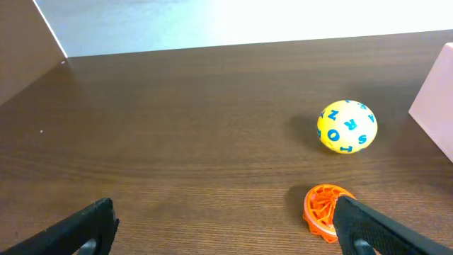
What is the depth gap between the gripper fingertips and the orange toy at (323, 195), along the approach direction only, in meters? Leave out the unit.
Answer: 0.105
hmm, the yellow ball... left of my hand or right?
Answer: right
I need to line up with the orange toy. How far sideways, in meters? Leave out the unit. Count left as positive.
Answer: -0.096
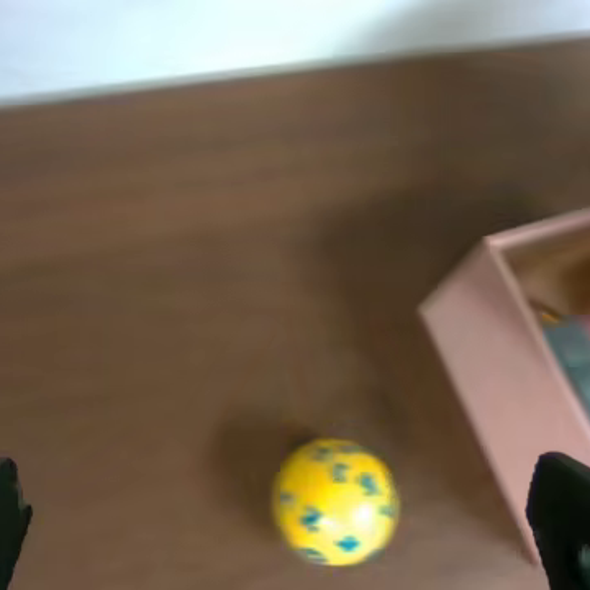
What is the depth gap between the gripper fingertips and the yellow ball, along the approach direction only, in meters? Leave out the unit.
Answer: 0.135
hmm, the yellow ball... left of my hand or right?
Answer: right
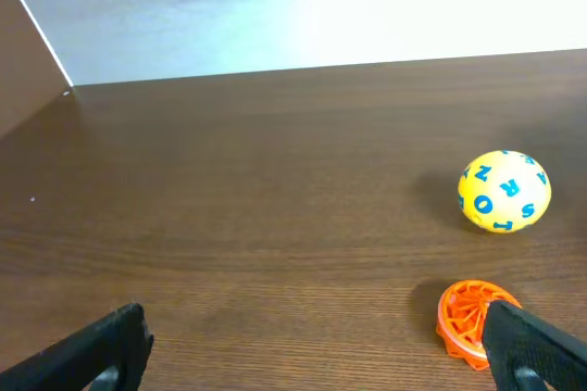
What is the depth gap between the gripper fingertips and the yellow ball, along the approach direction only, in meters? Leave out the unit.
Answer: 0.162
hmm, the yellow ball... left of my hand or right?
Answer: right
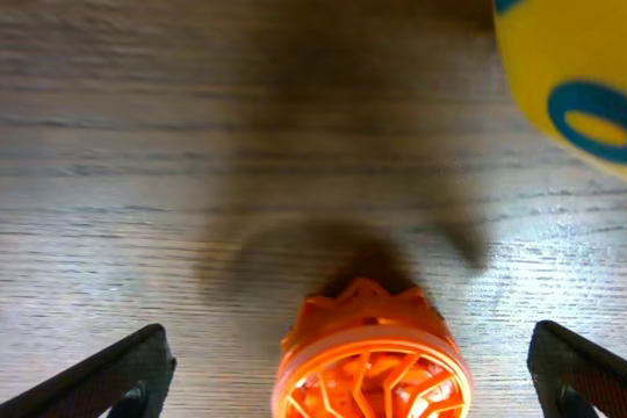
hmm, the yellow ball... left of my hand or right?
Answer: right
